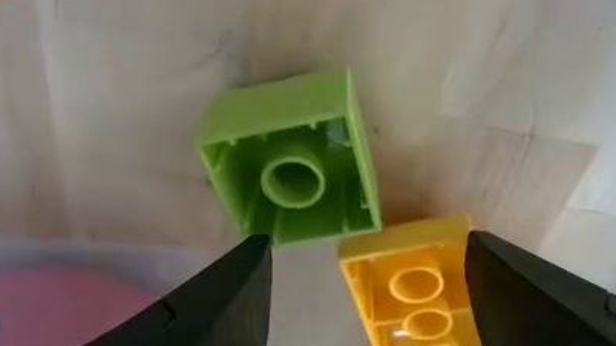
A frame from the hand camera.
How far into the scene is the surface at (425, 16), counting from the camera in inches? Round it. 4 inches
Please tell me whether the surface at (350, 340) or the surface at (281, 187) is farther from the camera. the surface at (350, 340)
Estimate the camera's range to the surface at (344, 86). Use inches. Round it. 4 inches
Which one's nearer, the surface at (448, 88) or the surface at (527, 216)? the surface at (448, 88)
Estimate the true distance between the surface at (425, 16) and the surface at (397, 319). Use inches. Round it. 3 inches
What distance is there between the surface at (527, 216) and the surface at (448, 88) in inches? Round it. 2 inches
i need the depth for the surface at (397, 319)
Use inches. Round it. 5 inches
